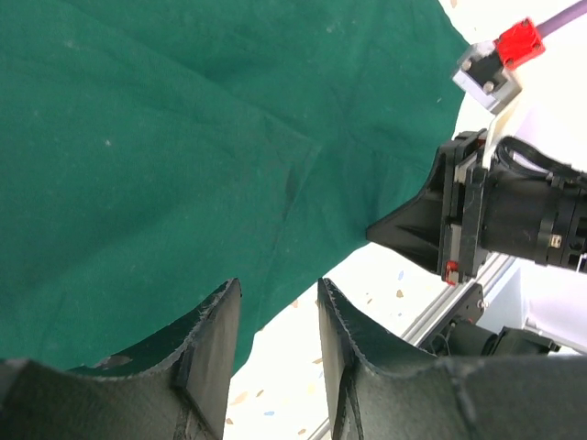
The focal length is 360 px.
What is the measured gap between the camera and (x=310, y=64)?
29.8 cm

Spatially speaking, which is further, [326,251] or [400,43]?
[400,43]

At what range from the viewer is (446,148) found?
0.753 ft

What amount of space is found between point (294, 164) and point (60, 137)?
15.8 cm

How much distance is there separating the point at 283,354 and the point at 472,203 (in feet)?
0.750

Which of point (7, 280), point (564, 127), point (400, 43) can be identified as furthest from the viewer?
point (564, 127)

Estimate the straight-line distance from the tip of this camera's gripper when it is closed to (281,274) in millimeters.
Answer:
147

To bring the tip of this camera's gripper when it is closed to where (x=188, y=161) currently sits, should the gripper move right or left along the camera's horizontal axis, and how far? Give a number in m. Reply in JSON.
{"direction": "left", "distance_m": 0.063}

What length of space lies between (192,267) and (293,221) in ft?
0.294

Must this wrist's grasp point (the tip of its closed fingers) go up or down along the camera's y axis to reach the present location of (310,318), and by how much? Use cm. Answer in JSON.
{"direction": "down", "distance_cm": 7.3}

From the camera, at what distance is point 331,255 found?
1.033 ft

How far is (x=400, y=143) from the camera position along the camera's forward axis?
0.394 metres

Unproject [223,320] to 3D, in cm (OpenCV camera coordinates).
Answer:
(-2.3, 2.9, 10.7)

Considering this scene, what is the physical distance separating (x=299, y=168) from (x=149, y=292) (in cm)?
14.7

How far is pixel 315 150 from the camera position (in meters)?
0.297

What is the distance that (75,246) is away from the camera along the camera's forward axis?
216mm

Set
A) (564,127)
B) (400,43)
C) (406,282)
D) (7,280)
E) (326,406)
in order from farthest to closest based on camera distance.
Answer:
(564,127), (406,282), (326,406), (400,43), (7,280)

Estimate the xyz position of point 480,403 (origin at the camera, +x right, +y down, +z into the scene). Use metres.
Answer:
(0.016, 0.016, 0.031)

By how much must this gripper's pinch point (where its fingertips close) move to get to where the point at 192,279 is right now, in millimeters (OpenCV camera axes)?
(-70, 17, 112)

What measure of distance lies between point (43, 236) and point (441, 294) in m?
0.499

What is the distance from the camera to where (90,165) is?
20.0 cm

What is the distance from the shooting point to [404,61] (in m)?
0.372

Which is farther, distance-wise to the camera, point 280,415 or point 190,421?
point 280,415

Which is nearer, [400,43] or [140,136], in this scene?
[140,136]

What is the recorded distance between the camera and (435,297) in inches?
20.63

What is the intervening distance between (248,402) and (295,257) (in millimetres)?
153

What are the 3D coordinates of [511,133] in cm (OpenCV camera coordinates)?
(13.8, -5.8, 23.1)
